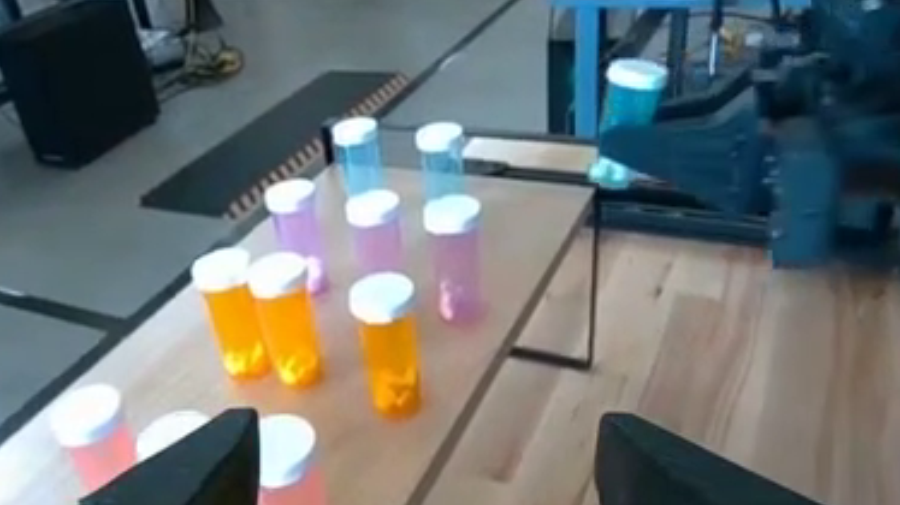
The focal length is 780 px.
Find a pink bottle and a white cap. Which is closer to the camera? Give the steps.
Pink bottle: pixel (451, 212), depth ≈ 36.7 cm
White cap: pixel (381, 296), depth ≈ 31.5 cm
Comparison: 31.5 < 36.7
Answer: white cap
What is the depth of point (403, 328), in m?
0.317
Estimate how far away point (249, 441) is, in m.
0.096
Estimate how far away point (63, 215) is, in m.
2.873
